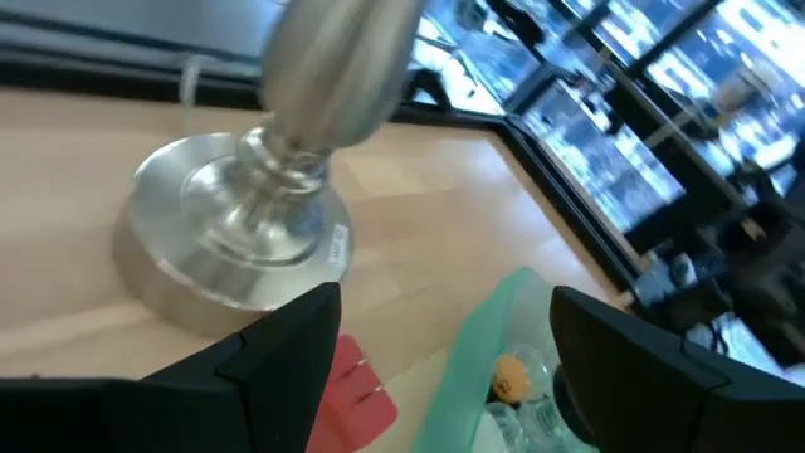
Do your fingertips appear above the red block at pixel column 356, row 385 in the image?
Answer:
Yes.
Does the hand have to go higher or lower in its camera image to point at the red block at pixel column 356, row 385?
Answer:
In the picture, down.
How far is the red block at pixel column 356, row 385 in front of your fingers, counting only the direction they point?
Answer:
0.050 meters ahead.
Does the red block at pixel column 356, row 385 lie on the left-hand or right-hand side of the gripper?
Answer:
The answer is left.
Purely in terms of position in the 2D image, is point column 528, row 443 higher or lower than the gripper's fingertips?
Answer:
In the 2D image, point column 528, row 443 appears lower than the gripper's fingertips.
